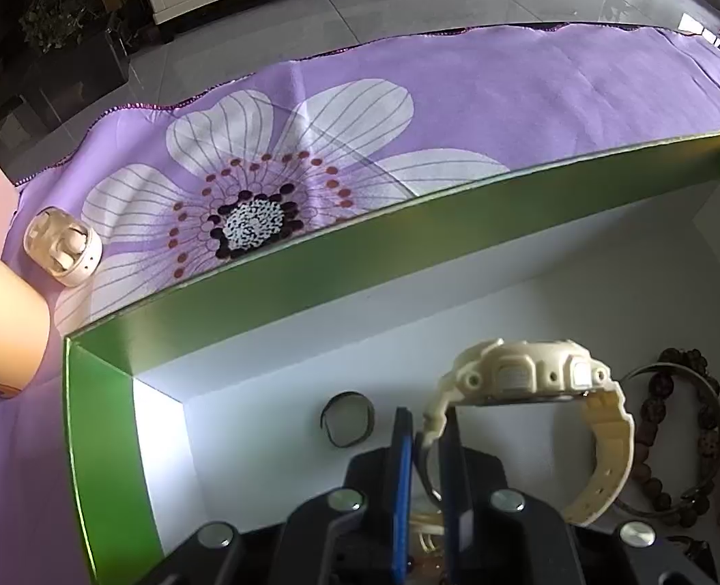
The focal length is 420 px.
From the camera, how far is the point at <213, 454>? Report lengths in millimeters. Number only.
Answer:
151
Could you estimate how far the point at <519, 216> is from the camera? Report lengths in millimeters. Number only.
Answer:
124
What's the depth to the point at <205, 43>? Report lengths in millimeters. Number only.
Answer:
1209
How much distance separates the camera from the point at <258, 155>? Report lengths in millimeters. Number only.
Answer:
229
